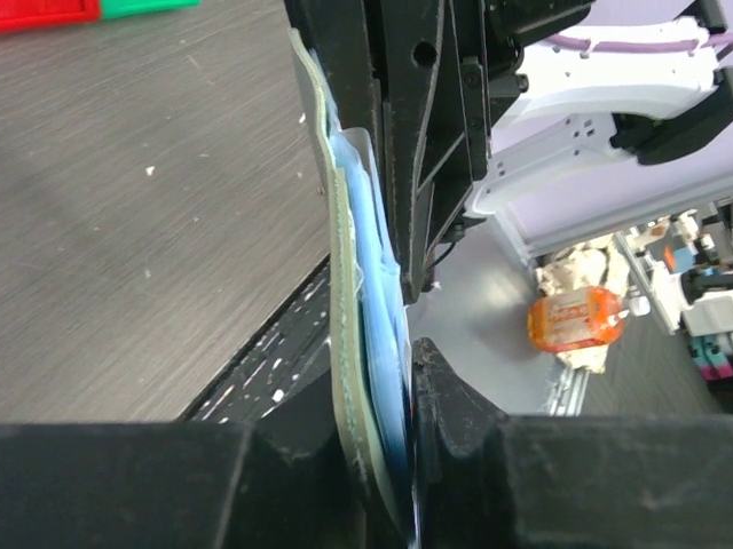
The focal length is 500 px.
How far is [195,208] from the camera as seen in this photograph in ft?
1.721

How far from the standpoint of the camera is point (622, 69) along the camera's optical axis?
0.355 meters

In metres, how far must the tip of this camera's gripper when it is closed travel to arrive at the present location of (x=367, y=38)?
0.098

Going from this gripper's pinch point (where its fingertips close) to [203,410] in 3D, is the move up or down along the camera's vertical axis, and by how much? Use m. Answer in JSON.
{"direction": "down", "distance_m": 0.110}

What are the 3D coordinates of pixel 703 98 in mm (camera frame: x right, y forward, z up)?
(277, 386, 144)

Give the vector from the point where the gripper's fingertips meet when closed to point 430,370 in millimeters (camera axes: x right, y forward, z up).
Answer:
(6, -44, -2)

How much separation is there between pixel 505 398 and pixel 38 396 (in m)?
0.645

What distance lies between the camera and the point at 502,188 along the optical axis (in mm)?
569

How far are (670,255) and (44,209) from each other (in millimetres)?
1578

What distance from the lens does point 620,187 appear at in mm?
831

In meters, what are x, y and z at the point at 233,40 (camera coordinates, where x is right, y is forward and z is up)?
(-0.163, 0.617, 0.287)

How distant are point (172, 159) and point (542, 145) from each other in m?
0.389

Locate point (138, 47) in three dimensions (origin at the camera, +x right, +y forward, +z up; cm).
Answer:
(-23.7, 52.8, 23.7)

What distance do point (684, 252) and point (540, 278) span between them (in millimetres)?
738

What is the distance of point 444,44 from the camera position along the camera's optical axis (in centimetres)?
17.6

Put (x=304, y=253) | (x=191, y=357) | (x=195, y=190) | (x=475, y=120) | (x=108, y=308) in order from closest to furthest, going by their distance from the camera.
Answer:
(x=475, y=120), (x=108, y=308), (x=191, y=357), (x=195, y=190), (x=304, y=253)

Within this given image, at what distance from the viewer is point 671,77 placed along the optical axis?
14.30 inches

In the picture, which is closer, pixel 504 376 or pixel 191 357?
pixel 191 357

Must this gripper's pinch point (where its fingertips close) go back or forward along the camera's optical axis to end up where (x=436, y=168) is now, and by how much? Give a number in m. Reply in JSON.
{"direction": "forward", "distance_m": 0.035}

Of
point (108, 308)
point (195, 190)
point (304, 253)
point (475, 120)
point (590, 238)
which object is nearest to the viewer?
point (475, 120)

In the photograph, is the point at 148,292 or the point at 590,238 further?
the point at 590,238

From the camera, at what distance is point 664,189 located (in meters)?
0.795

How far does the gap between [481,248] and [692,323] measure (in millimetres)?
4637

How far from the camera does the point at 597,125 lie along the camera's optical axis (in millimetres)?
473

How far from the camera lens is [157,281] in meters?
0.480

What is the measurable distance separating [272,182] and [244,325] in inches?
7.09

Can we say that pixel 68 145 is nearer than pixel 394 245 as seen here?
No
